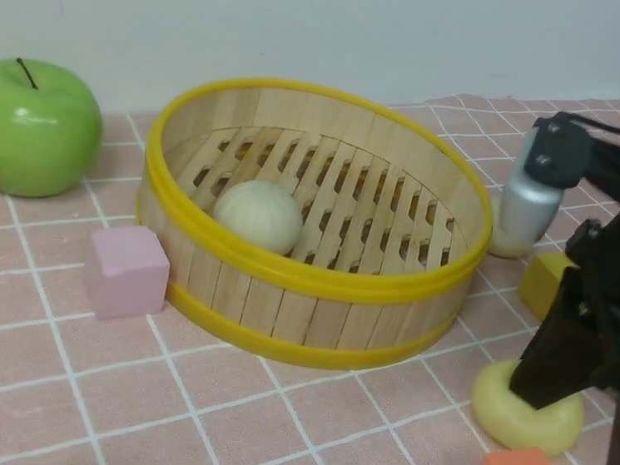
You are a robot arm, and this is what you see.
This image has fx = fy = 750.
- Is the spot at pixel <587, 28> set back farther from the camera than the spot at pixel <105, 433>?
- yep
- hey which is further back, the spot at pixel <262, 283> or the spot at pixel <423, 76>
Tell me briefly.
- The farther one is the spot at pixel <423, 76>.
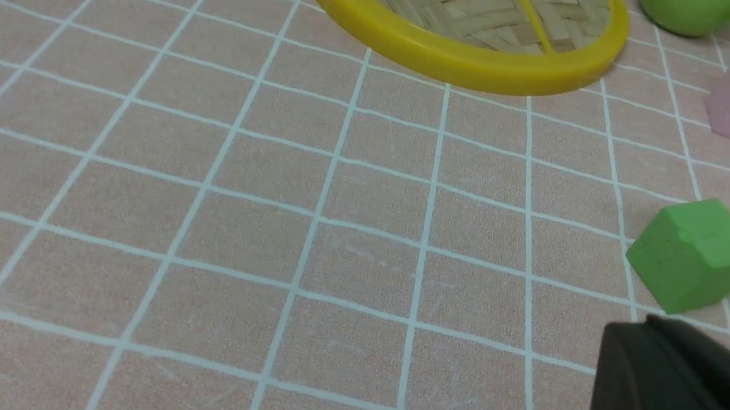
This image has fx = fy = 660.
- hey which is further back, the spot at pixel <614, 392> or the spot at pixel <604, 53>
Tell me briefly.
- The farther one is the spot at pixel <604, 53>.
